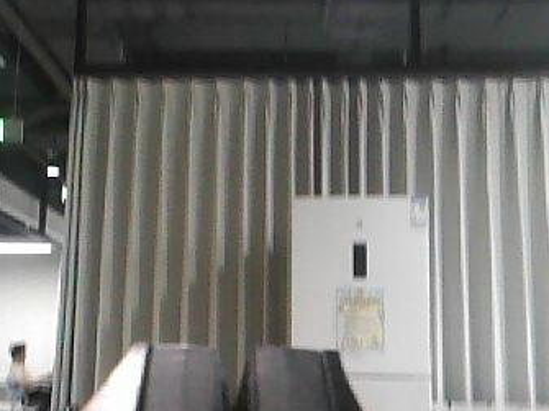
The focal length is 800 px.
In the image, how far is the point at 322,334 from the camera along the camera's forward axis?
3465 mm

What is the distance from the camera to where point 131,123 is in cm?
440.5

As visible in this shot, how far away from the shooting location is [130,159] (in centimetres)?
437.2

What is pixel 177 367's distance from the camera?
0.103 m

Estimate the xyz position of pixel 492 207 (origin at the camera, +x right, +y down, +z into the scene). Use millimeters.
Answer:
(1137, 10, 4275)

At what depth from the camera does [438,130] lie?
14.279 feet

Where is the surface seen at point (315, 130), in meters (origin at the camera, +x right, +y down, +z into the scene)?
(0.222, -0.410, 4.396)

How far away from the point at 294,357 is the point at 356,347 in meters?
3.411

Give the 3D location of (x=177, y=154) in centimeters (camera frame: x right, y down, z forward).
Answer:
(-53.0, -27.8, 438.2)

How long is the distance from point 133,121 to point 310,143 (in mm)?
980

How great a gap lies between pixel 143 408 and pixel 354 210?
3.468 m

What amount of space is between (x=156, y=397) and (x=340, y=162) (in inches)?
168.75

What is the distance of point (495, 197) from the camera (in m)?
4.282

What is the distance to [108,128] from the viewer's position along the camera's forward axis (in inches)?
173.17

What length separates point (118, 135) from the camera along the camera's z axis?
439.3 cm

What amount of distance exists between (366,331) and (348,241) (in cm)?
39.5

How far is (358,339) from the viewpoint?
3.454 metres
